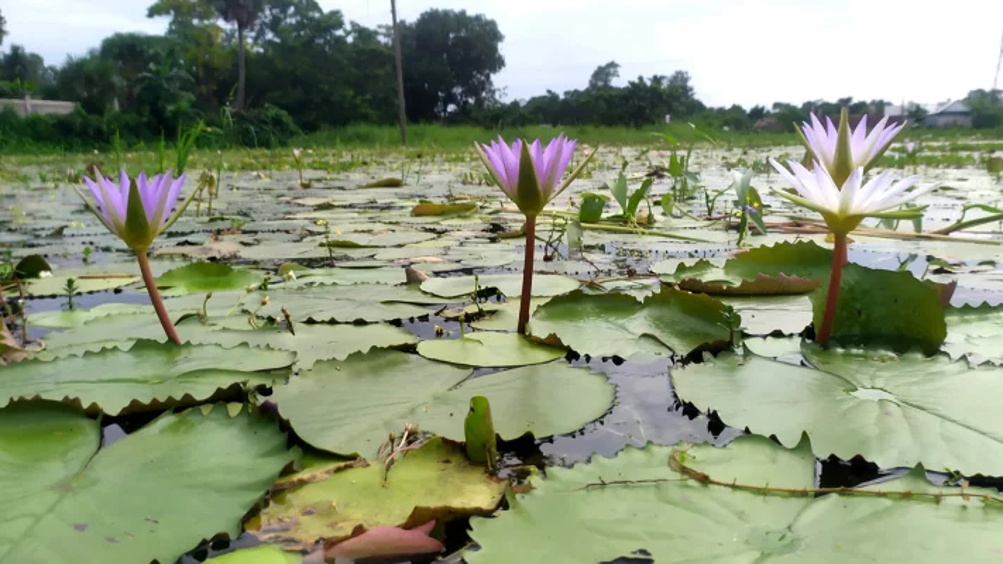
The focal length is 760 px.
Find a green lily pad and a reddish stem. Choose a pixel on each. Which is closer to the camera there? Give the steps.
Green lily pad: pixel (432, 401), depth ≈ 57.9 cm
Reddish stem: pixel (528, 274), depth ≈ 69.4 cm
Comparison: 57.9 < 69.4
Closer: green lily pad
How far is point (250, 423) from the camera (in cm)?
51.8
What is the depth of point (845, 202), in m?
0.583
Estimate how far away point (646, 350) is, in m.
0.676
